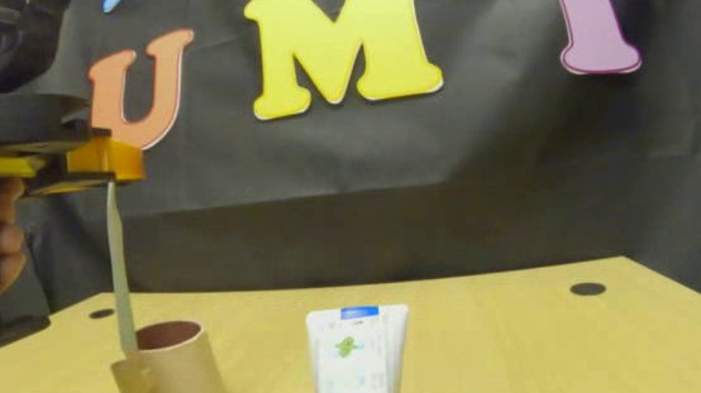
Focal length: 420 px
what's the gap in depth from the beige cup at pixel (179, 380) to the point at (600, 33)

10.5 inches

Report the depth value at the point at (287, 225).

28.7 inches

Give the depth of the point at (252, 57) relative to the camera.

30.1 inches

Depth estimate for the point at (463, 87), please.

25.3 inches

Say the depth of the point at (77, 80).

36.2 inches

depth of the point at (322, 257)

28.3 inches

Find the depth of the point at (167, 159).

31.8 inches

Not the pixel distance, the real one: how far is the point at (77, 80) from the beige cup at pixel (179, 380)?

42.5 inches

